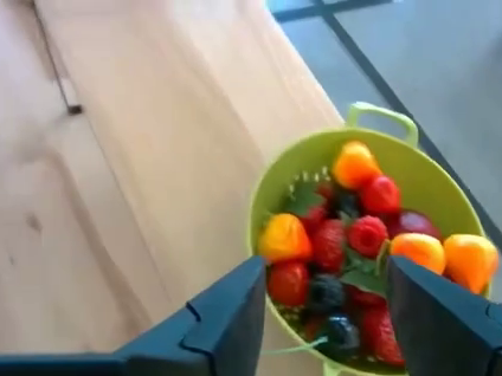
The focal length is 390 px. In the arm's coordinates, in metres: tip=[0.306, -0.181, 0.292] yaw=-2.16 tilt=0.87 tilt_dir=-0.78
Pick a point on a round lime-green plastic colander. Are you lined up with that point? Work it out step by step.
Round lime-green plastic colander: pixel (442, 195)
Going straight down, the gripper lands at: (236, 372)
Gap right in the image ≈ 0.114 m
Gap up in the image ≈ 0.098 m
Image right, in the arm's axes = (cos(yaw), sin(yaw)) = (cos(-2.16), sin(-2.16)) = (-0.556, -0.831)
Image up, in the arm's axes = (-sin(yaw), cos(yaw)) = (0.831, -0.556)
Move = gap right · image right + gap up · image up = 0.114 · (-0.556, -0.831) + 0.098 · (0.831, -0.556) = (0.018, -0.149) m
Target = tip + move = (0.306, -0.181) + (0.018, -0.149) = (0.324, -0.330) m
Distance to move = √(0.018² + (-0.149)²) = 0.150 m
Lined up (within 0.02 m)? 0.150 ≥ 0.02, so no
